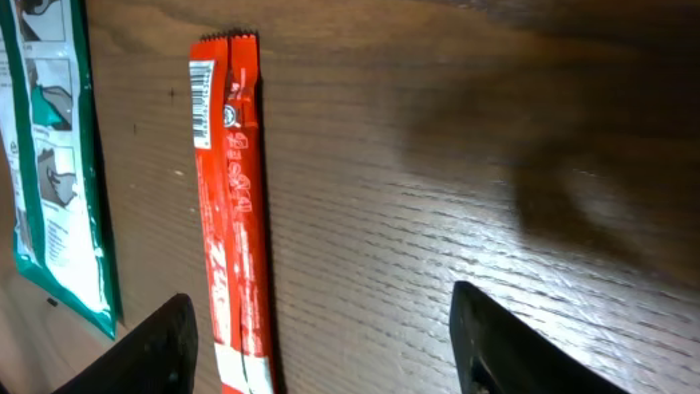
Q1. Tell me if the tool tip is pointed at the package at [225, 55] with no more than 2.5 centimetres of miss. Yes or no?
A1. no

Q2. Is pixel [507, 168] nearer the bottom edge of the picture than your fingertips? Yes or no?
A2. no

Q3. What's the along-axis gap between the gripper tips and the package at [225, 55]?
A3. about 8.5 centimetres

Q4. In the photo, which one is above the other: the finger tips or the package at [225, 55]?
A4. the package at [225, 55]

